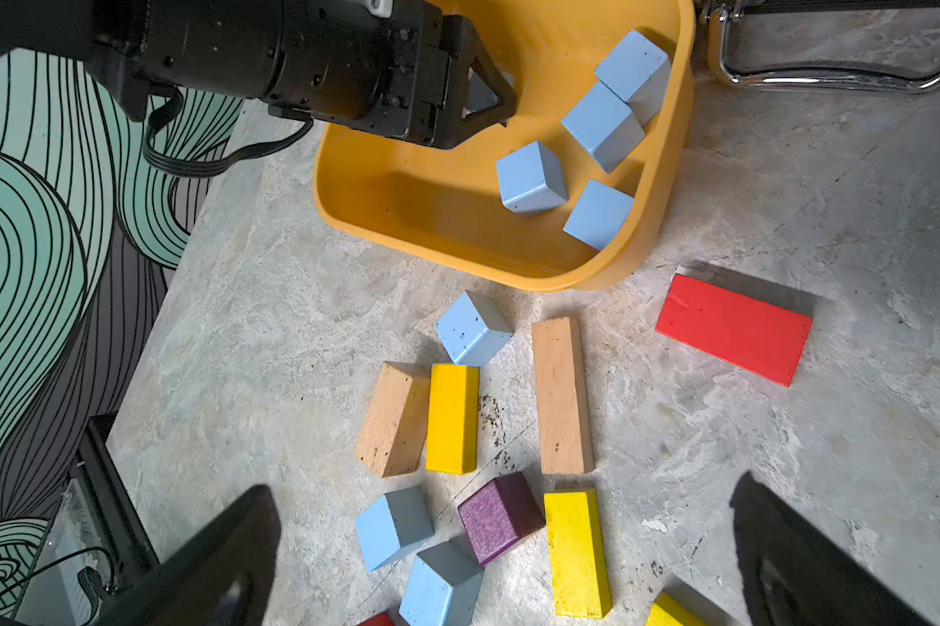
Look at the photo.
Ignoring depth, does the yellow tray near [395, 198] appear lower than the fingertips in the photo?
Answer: No.
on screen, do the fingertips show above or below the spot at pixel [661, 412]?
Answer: In the picture, the fingertips are below the spot at pixel [661, 412].
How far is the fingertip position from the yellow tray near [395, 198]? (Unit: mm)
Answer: I estimate 297 mm.
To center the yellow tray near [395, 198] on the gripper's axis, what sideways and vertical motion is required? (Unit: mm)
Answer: The gripper should go 81 mm left and 43 mm down.
